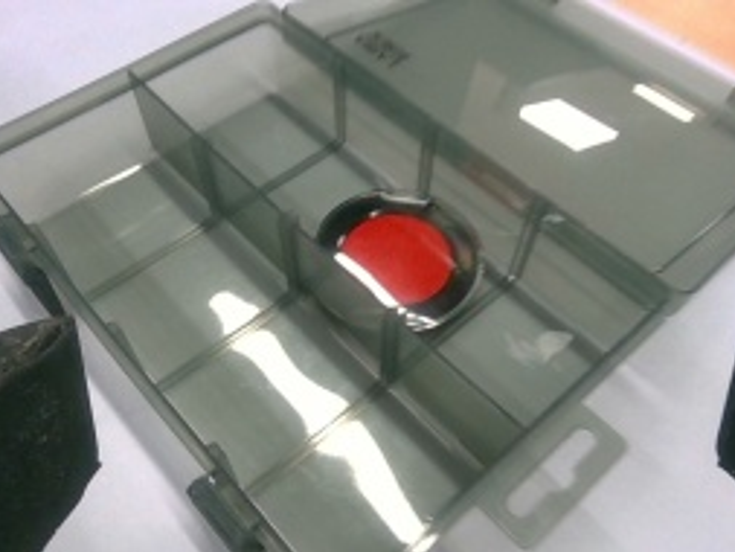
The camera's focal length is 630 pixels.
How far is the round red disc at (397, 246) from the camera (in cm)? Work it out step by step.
Real size ≈ 3.8 cm
Endpoints: (367, 218), (440, 285)
Size in pixels = √((440 − 367)² + (285 − 218)²) = 99 px
Distance = focal length × real size / size in pixels = 630 × 3.8 / 99 = 24.2 cm
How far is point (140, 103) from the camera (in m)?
0.240
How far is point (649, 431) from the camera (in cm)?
20.6
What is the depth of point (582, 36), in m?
0.304
